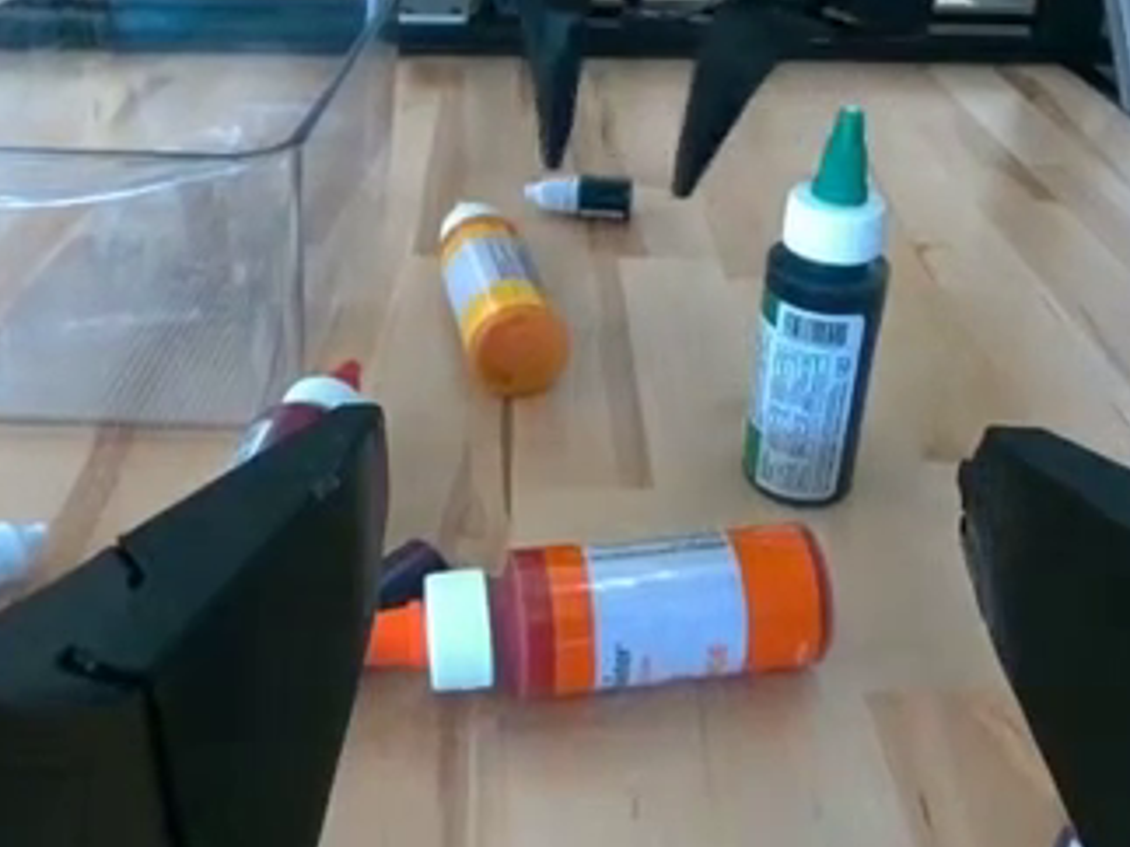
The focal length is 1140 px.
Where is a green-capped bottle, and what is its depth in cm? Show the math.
Pixel: (827, 264)
Opposite edges: (765, 296), (879, 315)
Apparent size = √((879 − 765)² + (315 − 296)²) = 116 px
Actual size ≈ 3.3 cm
Depth = focal length × actual size ÷ apparent size = 1140 × 3.3 ÷ 116 = 32.4 cm
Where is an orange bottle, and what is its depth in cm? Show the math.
Pixel: (648, 614)
Opposite edges: (591, 546), (605, 692)
Apparent size = √((605 − 591)² + (692 − 546)²) = 147 px
Actual size ≈ 3.5 cm
Depth = focal length × actual size ÷ apparent size = 1140 × 3.5 ÷ 147 = 27.1 cm
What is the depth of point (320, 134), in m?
0.353
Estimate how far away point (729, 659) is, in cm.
28.2
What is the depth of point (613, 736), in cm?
28.0
